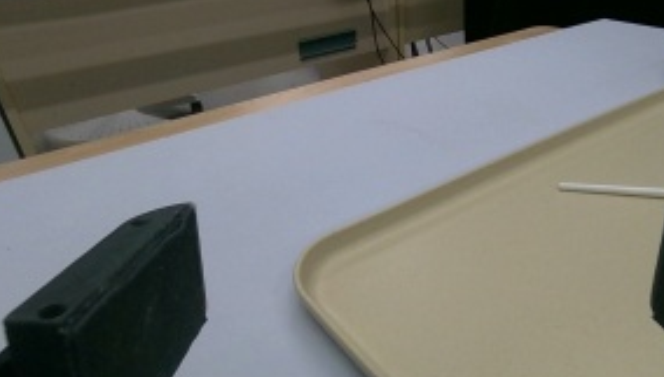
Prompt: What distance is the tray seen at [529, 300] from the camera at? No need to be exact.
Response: Depth: 0.22m.

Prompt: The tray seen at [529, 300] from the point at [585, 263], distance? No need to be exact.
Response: I'd say 0.04m.

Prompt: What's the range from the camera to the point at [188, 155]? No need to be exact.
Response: Roughly 0.39m from the viewpoint.

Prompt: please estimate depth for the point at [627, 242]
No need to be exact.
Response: It's about 0.25m away.

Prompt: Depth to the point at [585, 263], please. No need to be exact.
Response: 0.24m.

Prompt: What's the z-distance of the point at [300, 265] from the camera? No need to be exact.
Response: Estimated at 0.24m.

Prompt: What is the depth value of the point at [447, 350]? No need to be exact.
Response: Approximately 0.20m.

